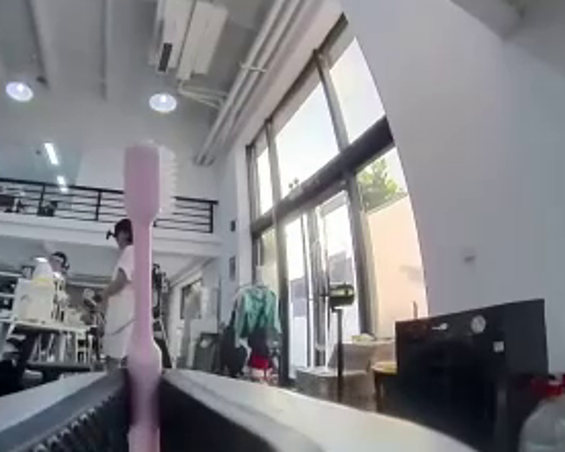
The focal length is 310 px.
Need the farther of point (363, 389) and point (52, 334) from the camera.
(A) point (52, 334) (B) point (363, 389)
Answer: (B)
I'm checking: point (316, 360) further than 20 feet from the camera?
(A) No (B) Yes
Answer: (A)
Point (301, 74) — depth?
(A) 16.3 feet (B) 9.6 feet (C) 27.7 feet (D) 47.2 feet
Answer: (A)
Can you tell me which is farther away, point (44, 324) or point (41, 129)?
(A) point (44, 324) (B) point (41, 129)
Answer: (B)
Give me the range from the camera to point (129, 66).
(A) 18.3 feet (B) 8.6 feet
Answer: (A)
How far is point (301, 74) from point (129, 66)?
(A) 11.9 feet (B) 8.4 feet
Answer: (A)
